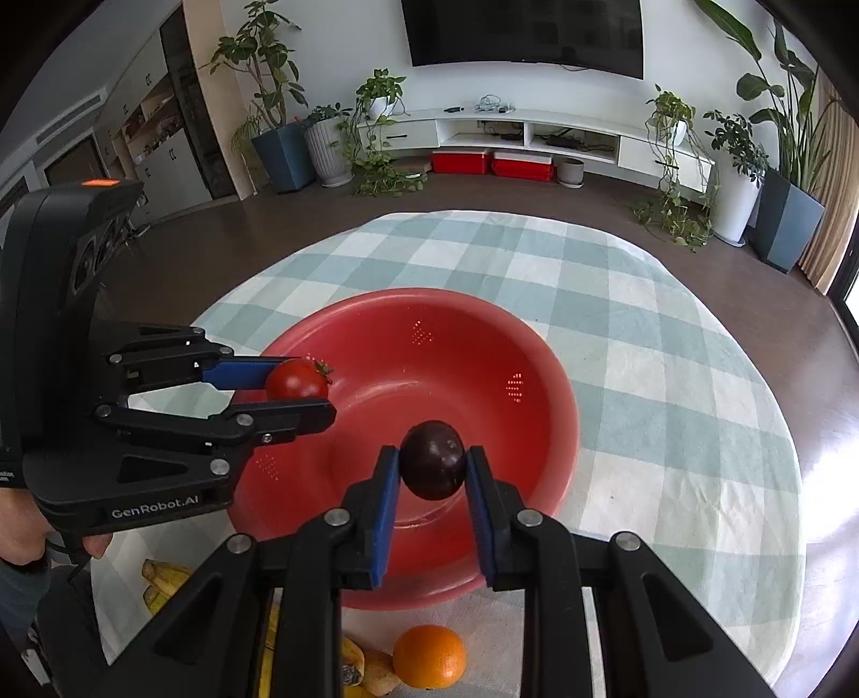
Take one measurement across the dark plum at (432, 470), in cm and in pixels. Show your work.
Actual size ≈ 3.0 cm
Edges: (432, 420), (432, 501)
Apparent size = 501 - 420 = 81 px
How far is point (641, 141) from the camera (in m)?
1.040
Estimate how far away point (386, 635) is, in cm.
13.7
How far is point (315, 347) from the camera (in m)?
0.217
